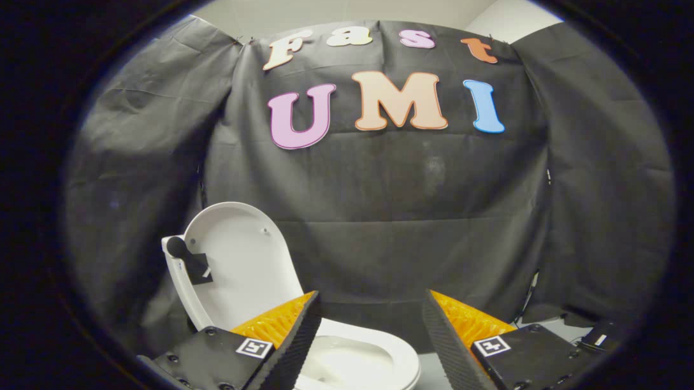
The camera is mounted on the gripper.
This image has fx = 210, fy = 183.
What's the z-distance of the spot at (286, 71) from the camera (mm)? 800 millimetres
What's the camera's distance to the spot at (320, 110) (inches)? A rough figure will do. 30 inches
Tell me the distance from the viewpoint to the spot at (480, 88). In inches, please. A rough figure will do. 26 inches
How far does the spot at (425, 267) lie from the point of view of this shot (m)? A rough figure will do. 0.68 metres
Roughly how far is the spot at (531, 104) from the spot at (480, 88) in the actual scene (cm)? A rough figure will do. 33 centimetres
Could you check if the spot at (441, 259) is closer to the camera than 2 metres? yep
